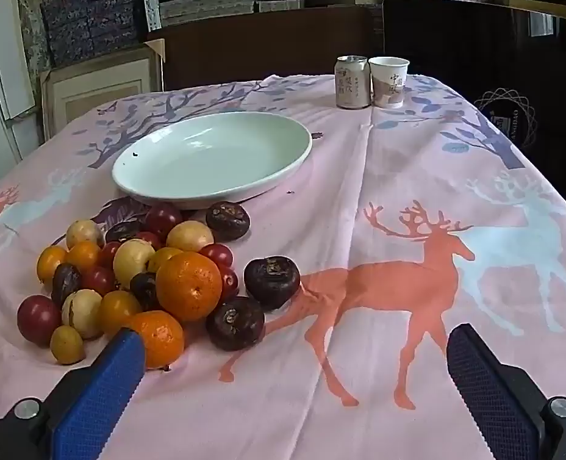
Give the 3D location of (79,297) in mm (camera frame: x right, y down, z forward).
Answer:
(-162, 54, 265)

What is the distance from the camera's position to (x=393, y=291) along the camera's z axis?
27.3cm

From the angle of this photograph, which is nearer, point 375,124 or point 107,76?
point 375,124

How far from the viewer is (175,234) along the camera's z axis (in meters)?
0.33

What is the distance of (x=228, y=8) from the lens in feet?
4.28

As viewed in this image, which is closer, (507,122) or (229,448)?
(229,448)

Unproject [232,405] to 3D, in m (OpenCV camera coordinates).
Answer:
(-0.030, 0.103, 0.204)

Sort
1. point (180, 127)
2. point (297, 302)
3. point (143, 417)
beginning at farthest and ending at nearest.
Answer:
point (180, 127)
point (297, 302)
point (143, 417)

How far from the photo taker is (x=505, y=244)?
302mm

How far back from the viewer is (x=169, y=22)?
1.34 meters

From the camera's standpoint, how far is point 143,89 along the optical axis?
1.39 metres

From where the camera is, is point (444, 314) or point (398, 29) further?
point (398, 29)

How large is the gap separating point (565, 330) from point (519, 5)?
4.717 feet

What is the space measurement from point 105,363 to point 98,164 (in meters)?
0.55

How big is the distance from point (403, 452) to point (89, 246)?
311 millimetres

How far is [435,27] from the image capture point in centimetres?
111.8

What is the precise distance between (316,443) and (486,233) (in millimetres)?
250

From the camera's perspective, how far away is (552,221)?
1.018 feet

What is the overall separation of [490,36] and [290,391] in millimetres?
1409

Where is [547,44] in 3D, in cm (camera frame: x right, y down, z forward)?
(101.2, -71.4, 105.0)

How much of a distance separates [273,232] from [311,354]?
15.7cm

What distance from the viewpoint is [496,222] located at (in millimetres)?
329

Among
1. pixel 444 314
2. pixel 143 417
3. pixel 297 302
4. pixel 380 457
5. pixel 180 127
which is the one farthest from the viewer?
pixel 180 127
